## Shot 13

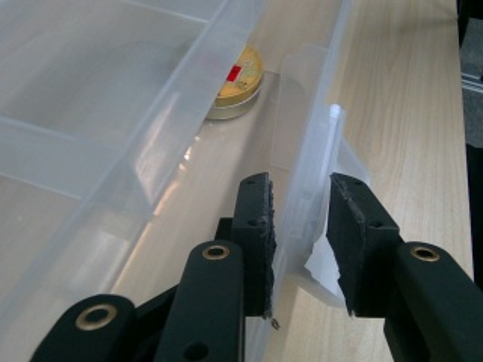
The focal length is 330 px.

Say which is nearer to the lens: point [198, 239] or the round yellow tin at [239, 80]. Point [198, 239].
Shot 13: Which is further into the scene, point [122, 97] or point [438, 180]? Point [122, 97].
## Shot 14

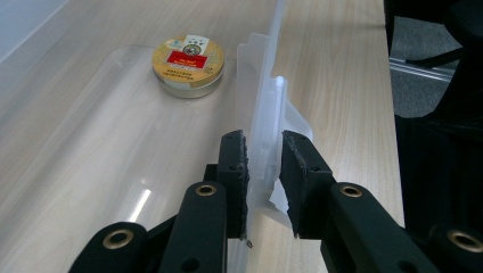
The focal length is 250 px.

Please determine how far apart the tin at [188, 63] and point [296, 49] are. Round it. Approximately 14 cm.
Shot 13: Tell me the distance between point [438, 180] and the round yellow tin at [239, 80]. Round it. Approximately 17 cm.
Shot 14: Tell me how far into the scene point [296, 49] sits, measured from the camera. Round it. Approximately 30 cm.
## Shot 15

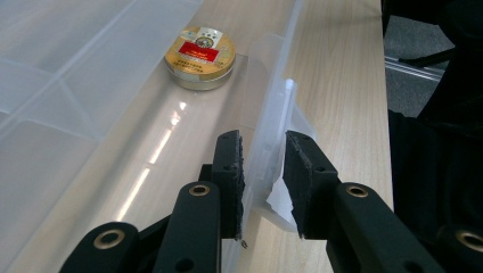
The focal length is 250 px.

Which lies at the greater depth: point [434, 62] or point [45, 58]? Point [434, 62].
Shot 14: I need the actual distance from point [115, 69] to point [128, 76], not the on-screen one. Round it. Approximately 2 cm.
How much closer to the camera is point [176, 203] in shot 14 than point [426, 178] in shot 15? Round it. 10 cm.
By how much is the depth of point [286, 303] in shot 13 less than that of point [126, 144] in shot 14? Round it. 3 cm.
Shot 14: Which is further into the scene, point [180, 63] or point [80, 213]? Point [180, 63].
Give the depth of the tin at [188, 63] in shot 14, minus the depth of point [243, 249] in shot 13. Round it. 16 cm.
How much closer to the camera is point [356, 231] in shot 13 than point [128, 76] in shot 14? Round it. 18 cm.
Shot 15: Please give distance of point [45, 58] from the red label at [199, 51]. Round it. Approximately 17 cm.
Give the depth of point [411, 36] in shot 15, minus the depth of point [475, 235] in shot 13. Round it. 116 cm.
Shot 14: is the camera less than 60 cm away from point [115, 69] Yes.
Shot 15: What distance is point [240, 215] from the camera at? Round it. Approximately 8 cm.
